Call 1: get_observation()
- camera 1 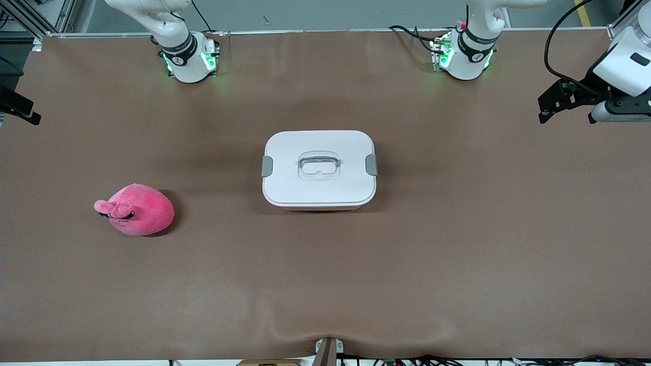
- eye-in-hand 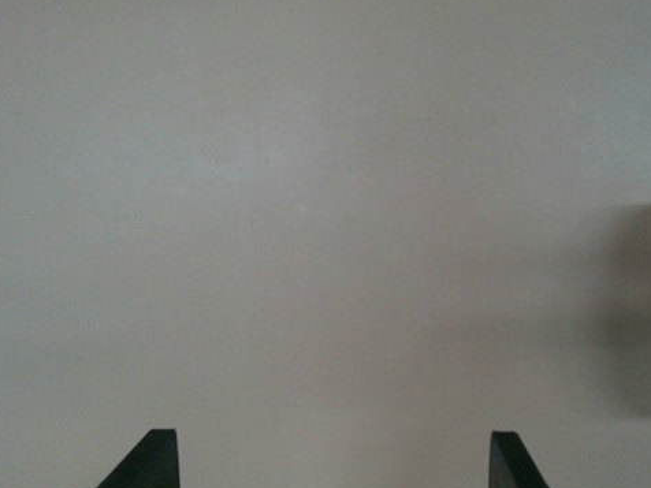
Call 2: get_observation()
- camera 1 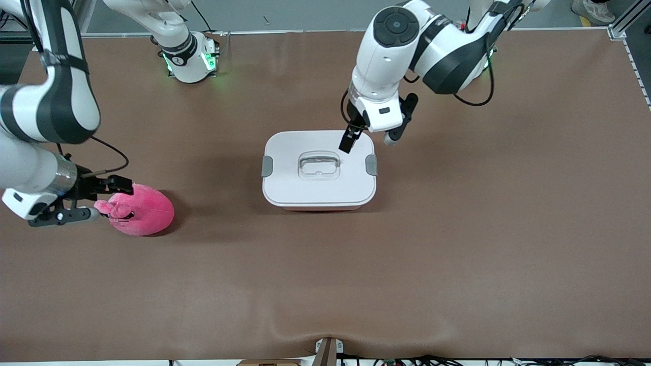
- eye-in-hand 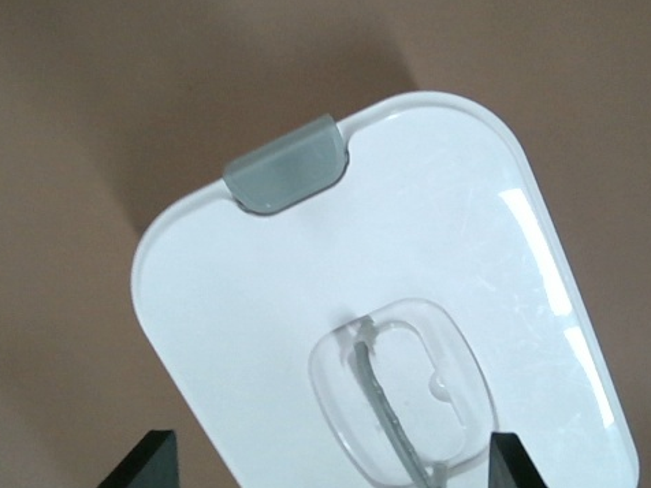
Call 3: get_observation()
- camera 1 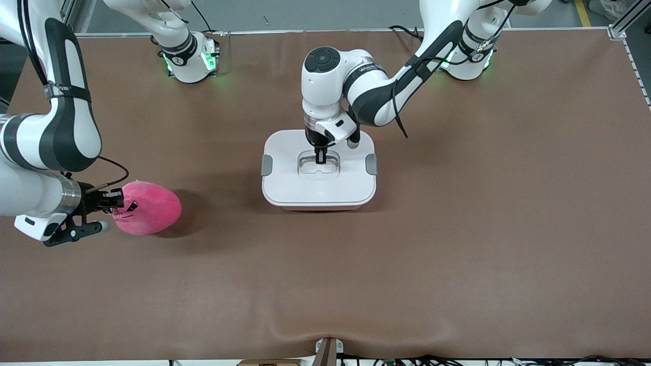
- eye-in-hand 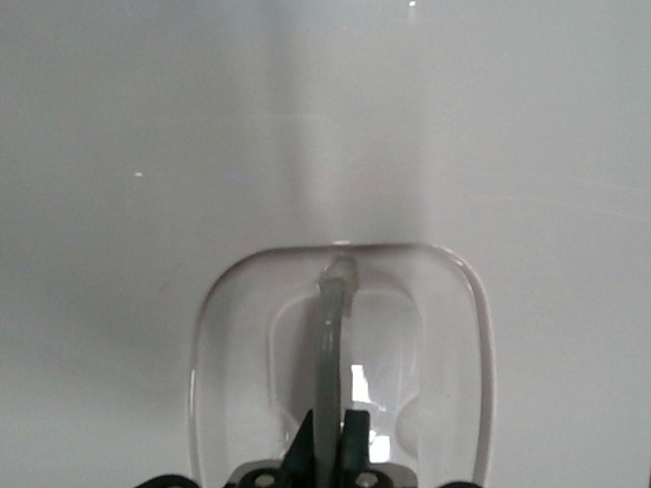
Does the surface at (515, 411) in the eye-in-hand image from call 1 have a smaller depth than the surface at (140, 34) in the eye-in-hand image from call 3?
No.
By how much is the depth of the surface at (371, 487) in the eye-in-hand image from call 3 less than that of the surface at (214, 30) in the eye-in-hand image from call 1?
50.8cm.
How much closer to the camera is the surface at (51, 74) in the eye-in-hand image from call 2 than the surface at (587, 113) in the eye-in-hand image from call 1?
15.4cm.
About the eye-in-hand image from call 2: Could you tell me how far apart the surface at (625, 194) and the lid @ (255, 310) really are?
~33.1cm.
